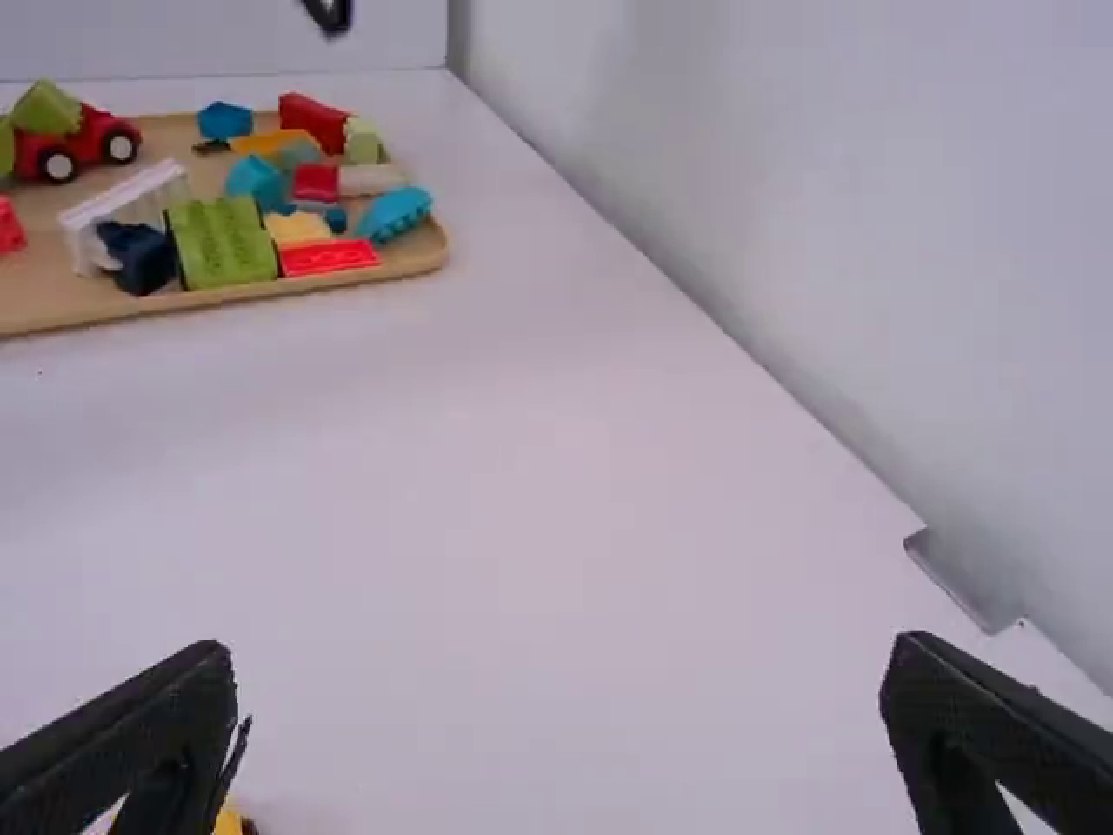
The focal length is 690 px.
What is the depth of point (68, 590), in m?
0.297
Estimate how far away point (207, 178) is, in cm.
54.1
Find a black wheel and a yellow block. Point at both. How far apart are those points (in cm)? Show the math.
Black wheel: pixel (56, 166), depth ≈ 49.4 cm
Yellow block: pixel (303, 227), depth ≈ 48.4 cm
Gap in the image plane ≈ 19.2 cm
Depth gap = 49.4 - 48.4 = 1.0 cm
Total distance = sqrt(gap in the image plane^2 + depth gap^2) = sqrt(19.2^2 + 1.0^2) = 19.2 cm
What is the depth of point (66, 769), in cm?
6.4
